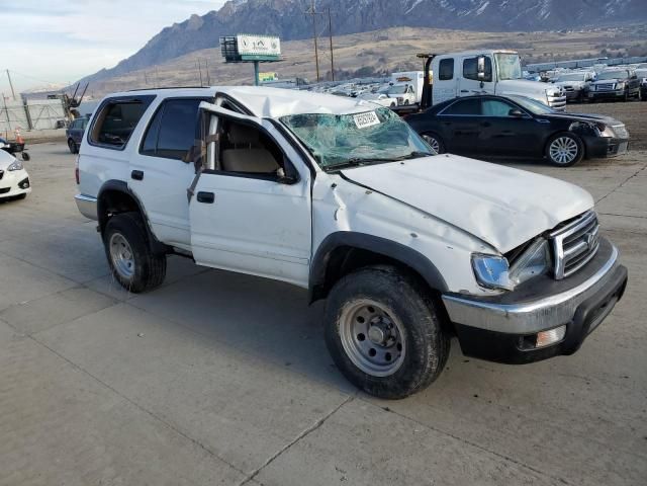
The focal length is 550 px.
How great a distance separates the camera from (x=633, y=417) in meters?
3.01

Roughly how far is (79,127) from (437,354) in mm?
21740

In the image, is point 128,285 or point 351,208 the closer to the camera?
point 351,208

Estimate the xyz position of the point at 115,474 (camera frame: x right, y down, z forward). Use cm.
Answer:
(-108, 120, 283)

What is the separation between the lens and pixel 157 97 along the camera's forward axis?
486cm

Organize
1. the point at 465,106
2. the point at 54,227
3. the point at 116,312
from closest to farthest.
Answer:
1. the point at 116,312
2. the point at 54,227
3. the point at 465,106

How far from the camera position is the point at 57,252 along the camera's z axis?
23.5 feet

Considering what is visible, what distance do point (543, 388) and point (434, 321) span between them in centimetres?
93

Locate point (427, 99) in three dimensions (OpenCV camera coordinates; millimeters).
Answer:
(2979, -4113, 15688)

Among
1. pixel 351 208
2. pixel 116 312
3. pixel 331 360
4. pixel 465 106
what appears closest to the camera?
pixel 351 208

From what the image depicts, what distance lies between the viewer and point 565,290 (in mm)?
2906

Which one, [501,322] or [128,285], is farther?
[128,285]

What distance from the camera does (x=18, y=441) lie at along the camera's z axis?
3.16 metres

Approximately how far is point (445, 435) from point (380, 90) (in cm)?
3240

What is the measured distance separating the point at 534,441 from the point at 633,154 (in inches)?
428

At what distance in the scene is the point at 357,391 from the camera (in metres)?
3.45

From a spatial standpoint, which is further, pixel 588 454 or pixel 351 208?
pixel 351 208

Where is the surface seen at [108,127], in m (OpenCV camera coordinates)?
(-2.16, -1.16, 5.49)

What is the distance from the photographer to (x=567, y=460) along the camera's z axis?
2732mm

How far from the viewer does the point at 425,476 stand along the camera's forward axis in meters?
2.69

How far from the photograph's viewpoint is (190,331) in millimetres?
4469

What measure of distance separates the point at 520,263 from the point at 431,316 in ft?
1.82

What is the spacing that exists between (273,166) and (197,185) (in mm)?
600
